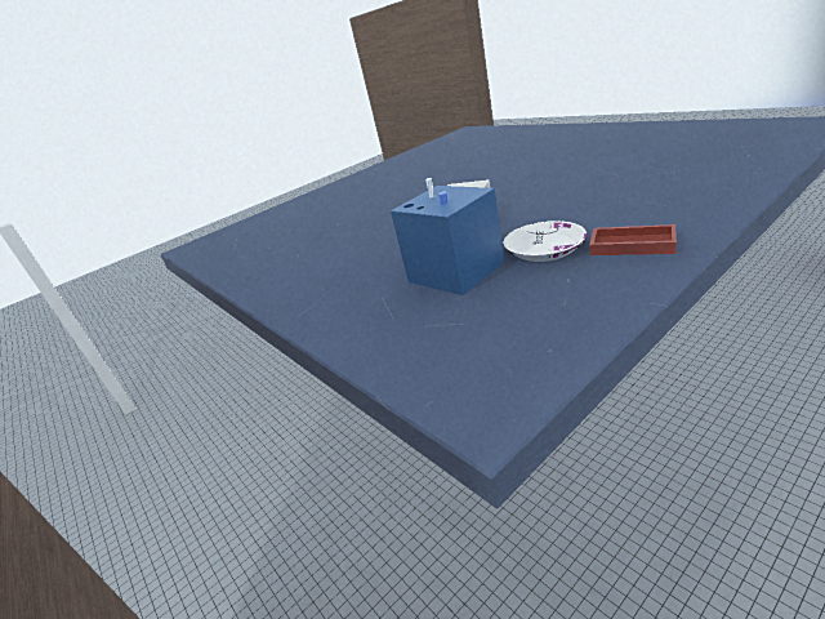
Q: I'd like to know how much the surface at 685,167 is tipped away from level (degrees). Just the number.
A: 0
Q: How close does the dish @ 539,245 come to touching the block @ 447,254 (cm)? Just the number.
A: 0.5
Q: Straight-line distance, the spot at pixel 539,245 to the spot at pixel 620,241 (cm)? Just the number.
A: 7.7
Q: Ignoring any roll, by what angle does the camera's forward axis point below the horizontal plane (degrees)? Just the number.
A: 29
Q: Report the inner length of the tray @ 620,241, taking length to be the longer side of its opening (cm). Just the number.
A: 6.5
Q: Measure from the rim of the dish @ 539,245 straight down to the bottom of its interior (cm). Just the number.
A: 1.1
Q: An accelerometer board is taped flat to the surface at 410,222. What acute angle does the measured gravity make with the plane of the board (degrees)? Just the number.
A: 0
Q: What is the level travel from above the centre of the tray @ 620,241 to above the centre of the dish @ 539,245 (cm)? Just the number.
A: 8.1
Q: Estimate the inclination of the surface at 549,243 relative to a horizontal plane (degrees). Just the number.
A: 0
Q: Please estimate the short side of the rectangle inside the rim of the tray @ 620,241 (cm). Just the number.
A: 3.2
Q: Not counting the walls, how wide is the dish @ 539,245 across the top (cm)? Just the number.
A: 7.7
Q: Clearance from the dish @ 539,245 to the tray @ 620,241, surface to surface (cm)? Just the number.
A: 0.5
